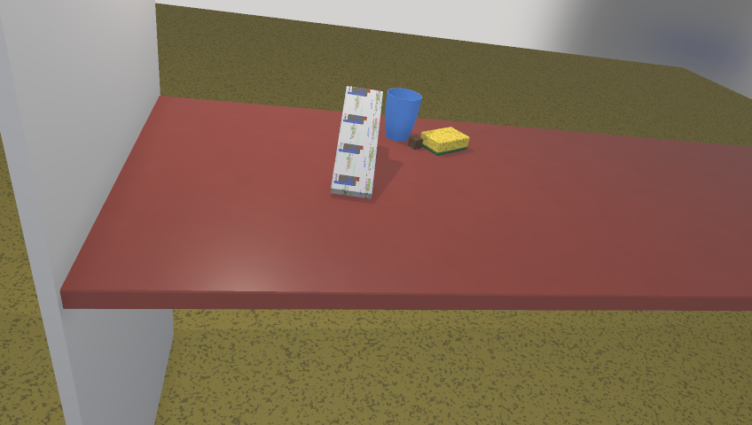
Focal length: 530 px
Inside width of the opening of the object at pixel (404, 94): 71mm
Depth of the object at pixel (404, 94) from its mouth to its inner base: 94mm
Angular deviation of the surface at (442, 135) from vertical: 90 degrees
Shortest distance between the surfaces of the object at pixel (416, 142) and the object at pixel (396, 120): 15mm
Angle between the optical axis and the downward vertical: 59 degrees
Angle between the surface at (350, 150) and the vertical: 60 degrees
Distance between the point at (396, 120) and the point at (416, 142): 60mm
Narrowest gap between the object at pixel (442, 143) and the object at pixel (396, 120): 22mm
